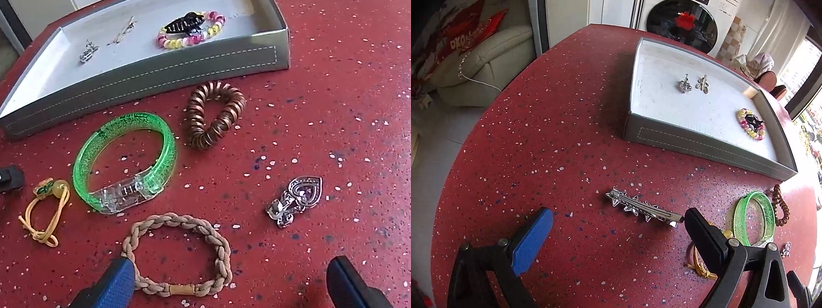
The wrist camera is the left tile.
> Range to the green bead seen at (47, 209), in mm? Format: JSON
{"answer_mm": 179}
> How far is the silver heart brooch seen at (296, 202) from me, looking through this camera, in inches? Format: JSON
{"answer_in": 5.6}
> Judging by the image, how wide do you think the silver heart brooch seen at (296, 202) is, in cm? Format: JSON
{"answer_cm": 1.6}
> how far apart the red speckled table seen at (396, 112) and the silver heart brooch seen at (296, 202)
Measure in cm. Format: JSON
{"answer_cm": 10.5}
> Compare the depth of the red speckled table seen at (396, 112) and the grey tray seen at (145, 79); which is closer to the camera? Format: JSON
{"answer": "red speckled table"}
